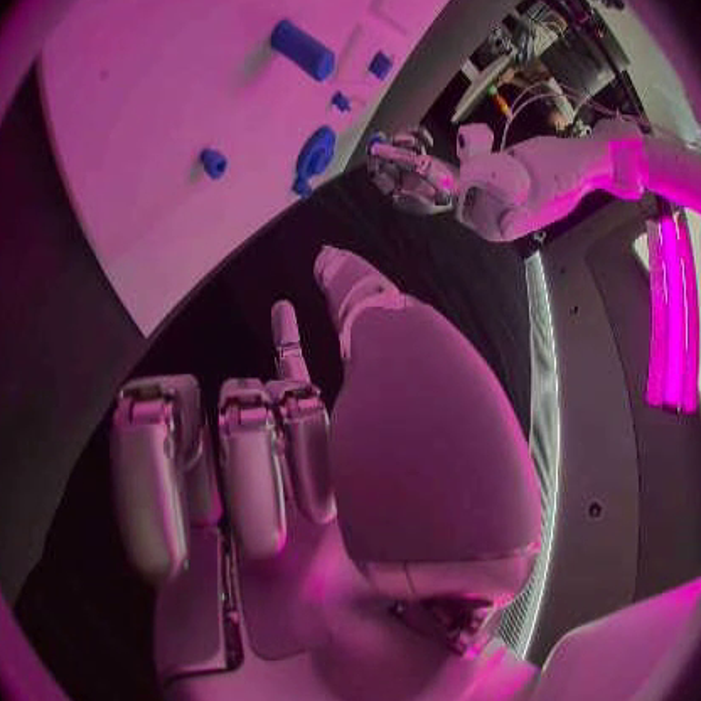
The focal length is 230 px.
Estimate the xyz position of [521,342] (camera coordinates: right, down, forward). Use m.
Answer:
(1.351, -0.056, 1.497)

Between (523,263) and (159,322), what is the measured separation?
10.260 feet

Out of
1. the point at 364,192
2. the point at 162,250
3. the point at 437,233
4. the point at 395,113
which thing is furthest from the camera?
the point at 437,233

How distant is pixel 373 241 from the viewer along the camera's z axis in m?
0.90

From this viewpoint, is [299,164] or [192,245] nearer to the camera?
[192,245]

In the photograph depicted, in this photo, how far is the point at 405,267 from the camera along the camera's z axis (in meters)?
0.97

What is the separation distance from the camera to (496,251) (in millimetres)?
1702

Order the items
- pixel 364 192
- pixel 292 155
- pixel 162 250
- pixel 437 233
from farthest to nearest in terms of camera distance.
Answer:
pixel 437 233 > pixel 364 192 > pixel 292 155 > pixel 162 250

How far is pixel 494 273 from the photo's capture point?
153.7 centimetres

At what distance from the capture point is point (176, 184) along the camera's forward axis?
0.322 feet

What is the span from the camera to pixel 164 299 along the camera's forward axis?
0.547 feet

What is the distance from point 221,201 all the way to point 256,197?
6.0cm

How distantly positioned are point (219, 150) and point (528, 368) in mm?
2015

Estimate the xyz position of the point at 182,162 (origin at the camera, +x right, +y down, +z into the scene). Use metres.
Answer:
(-0.095, -0.087, 0.091)

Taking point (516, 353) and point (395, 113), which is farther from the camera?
point (516, 353)

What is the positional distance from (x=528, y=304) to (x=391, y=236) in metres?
1.83

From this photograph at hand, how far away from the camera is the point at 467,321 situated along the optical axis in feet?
3.72

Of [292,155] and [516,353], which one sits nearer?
[292,155]

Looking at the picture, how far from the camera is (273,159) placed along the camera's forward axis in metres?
0.18

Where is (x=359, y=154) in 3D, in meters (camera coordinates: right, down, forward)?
(0.020, -0.316, 0.393)

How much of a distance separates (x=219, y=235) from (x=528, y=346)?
6.989ft

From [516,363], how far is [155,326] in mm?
1803

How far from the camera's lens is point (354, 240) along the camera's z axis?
83.9cm
